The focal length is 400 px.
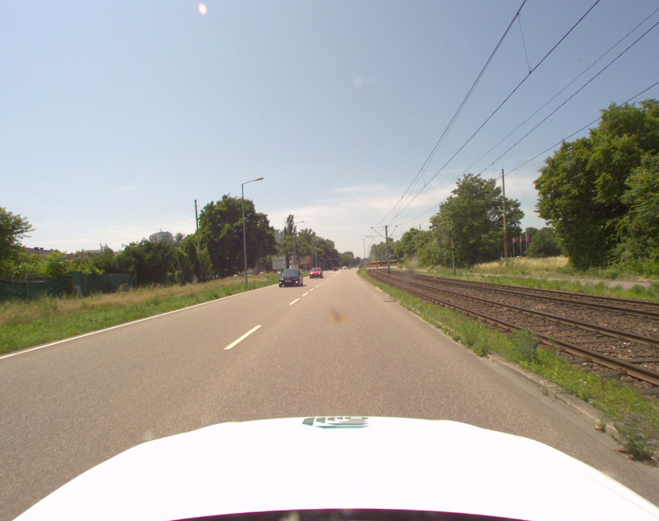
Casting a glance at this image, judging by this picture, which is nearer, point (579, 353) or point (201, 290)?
point (579, 353)

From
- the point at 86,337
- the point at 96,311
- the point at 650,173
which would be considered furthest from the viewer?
the point at 650,173

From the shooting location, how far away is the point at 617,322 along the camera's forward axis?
29.7 ft

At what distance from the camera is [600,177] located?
1069 inches

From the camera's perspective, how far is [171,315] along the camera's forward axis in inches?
558

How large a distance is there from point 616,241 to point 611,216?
1764 mm

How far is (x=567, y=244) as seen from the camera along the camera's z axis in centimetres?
3161

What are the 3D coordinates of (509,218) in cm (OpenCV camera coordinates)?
(2423, -561, 5462)

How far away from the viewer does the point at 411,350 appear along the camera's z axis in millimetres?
7239

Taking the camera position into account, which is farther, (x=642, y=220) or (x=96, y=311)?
(x=642, y=220)

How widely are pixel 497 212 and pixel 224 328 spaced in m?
52.3

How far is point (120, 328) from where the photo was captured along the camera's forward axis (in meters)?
11.4

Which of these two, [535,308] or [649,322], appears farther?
[535,308]

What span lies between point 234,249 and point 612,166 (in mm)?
63718

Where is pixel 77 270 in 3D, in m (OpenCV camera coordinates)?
(-18.67, 0.71, 29.79)

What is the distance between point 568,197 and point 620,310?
19968mm

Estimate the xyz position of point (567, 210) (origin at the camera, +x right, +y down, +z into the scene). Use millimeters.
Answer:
(17652, -3603, 29996)

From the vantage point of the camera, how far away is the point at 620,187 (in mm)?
25673

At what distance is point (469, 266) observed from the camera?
2166 inches

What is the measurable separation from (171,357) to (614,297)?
1467 centimetres

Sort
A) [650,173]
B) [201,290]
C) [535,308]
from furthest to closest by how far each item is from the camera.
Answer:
[201,290]
[650,173]
[535,308]

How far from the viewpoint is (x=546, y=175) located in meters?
30.1

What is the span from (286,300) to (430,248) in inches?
2481
